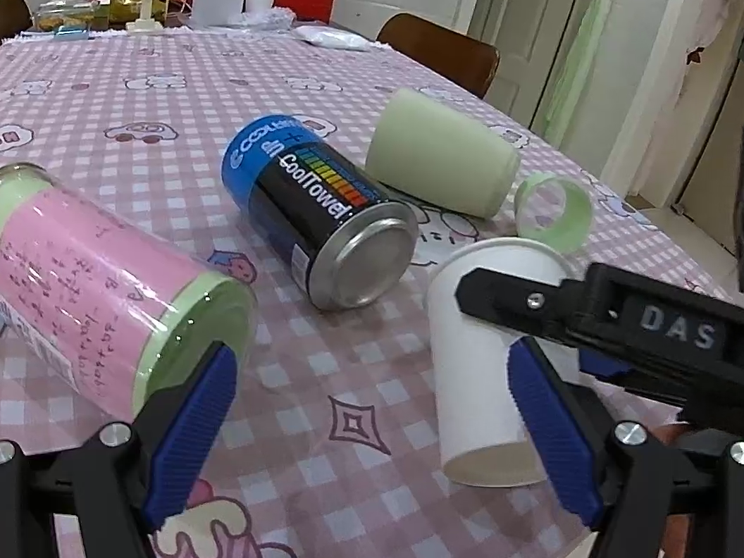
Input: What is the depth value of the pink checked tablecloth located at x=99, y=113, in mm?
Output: That's 353 mm.
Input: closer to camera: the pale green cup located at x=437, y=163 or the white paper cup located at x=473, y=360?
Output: Pretty sure it's the white paper cup.
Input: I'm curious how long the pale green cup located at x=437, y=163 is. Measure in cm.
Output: 10.8 cm.
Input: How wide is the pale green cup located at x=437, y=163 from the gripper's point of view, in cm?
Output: Approximately 7.5 cm.
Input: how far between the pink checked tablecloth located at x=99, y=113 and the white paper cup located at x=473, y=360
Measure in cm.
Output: Close to 39.7 cm.
